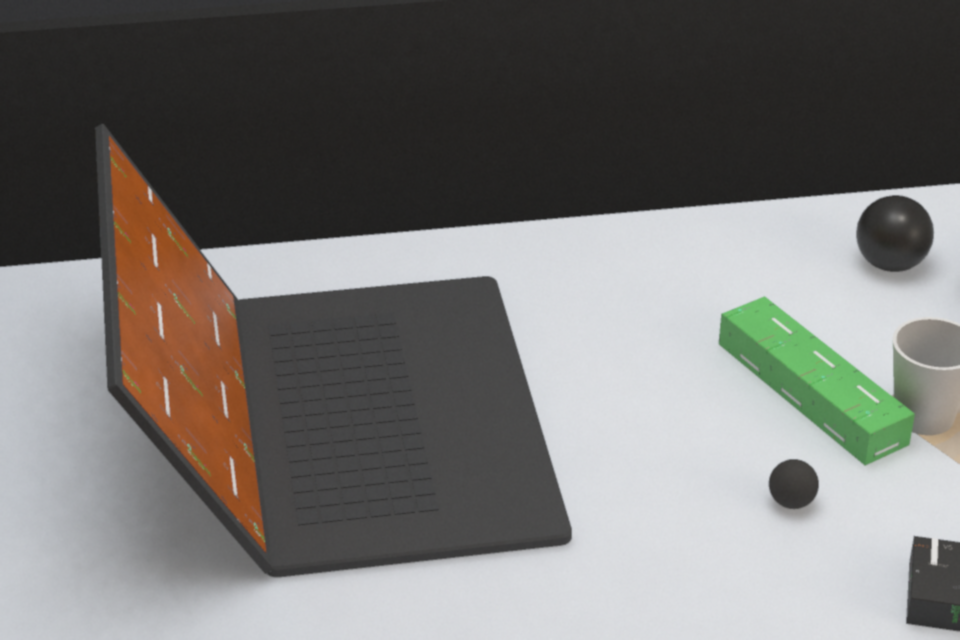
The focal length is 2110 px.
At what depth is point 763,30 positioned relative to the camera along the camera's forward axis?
217.1cm

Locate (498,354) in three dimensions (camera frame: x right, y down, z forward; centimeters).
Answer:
(1.6, 3.0, 181.9)

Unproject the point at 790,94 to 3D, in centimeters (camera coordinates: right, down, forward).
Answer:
(32.8, -23.8, 222.4)

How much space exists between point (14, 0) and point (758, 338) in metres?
2.325

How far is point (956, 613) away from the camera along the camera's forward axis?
5.121ft

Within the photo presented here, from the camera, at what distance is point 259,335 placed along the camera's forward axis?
1839 millimetres

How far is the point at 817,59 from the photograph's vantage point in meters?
2.203

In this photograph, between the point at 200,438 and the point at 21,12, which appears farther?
the point at 21,12

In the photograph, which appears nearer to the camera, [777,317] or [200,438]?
[200,438]

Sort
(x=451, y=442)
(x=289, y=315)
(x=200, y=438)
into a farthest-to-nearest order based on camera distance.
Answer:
(x=289, y=315) > (x=451, y=442) > (x=200, y=438)

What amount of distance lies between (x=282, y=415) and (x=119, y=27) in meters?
0.507

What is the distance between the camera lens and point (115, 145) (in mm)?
1755

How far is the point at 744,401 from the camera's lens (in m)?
1.789

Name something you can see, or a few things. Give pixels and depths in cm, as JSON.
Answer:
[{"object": "ball", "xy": [895, 233], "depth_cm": 189.5}]

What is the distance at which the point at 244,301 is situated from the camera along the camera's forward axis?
187.8cm

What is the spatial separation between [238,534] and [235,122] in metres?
0.666

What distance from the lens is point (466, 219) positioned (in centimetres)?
225.1

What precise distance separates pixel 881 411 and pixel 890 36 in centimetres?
61.3
